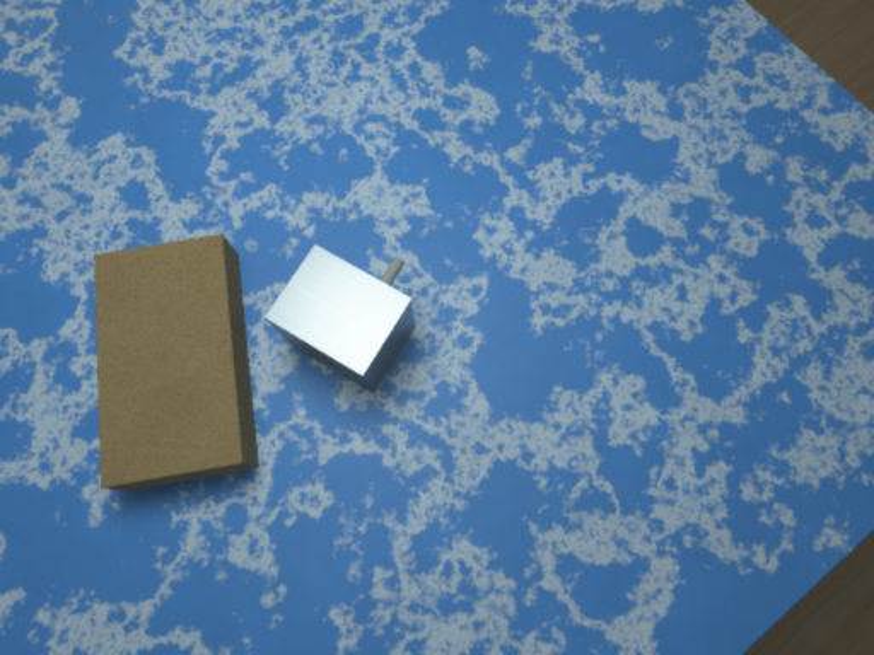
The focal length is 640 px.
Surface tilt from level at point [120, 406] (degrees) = 0
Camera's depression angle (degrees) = 74
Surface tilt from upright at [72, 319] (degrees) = 90
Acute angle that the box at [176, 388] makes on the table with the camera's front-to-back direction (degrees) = 8
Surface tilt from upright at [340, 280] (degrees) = 90
